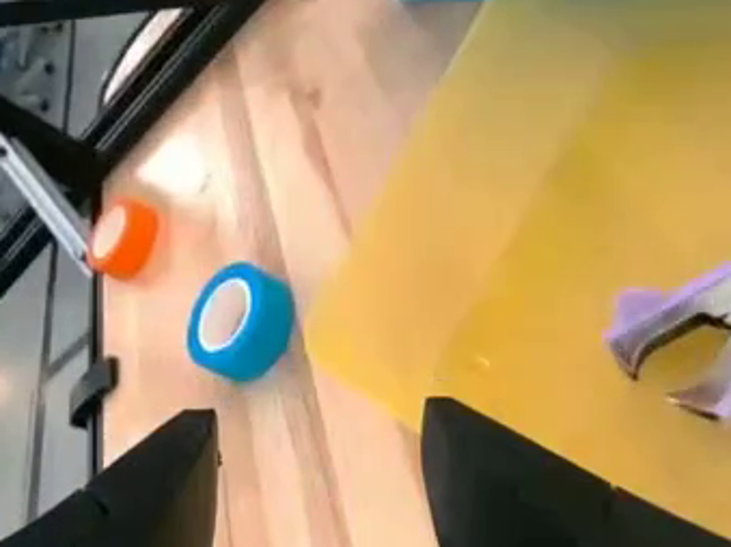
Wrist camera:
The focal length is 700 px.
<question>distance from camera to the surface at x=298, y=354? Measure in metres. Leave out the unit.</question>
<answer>0.360</answer>
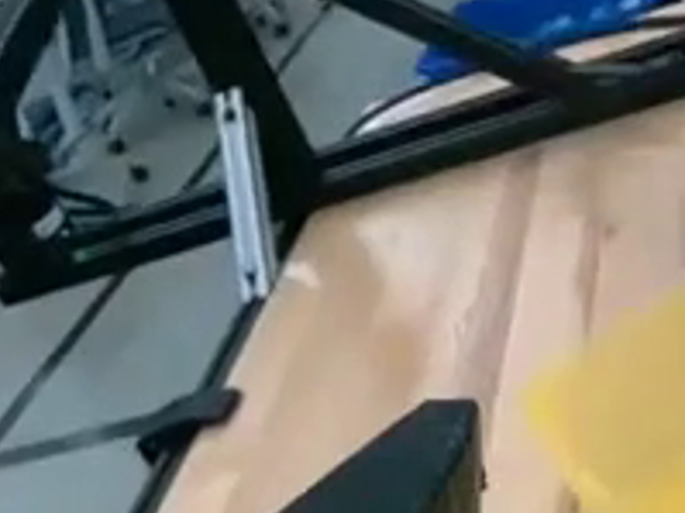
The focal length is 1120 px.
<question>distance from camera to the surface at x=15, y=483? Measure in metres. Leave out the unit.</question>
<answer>2.535</answer>
